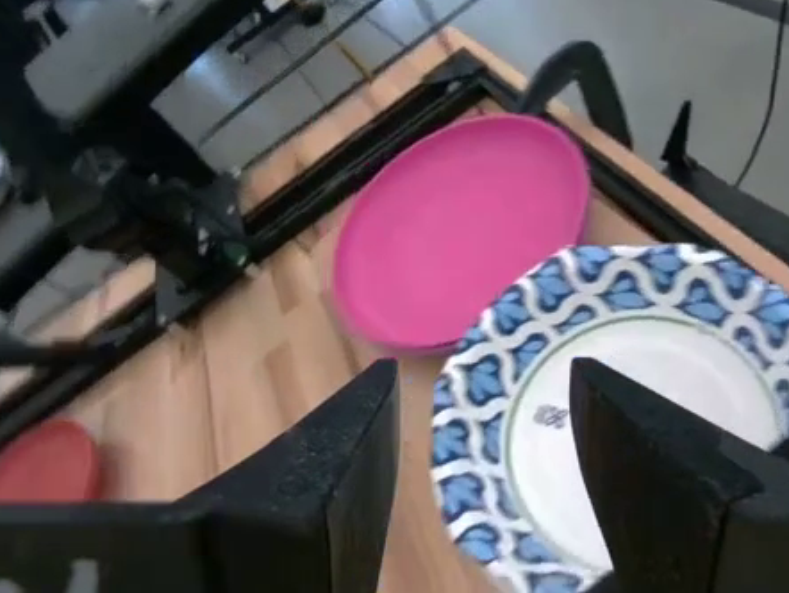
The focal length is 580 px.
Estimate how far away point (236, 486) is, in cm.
6.1
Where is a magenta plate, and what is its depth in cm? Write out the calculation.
Location: (459, 231)
Opposite edges: (341, 319), (567, 133)
Size in the image = √((567 − 341)² + (319 − 133)²) = 293 px
True size ≈ 20.0 cm
Depth = focal length × true size ÷ size in the image = 580 × 20.0 ÷ 293 = 39.6 cm
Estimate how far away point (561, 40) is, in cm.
216.0
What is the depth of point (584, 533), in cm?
25.6
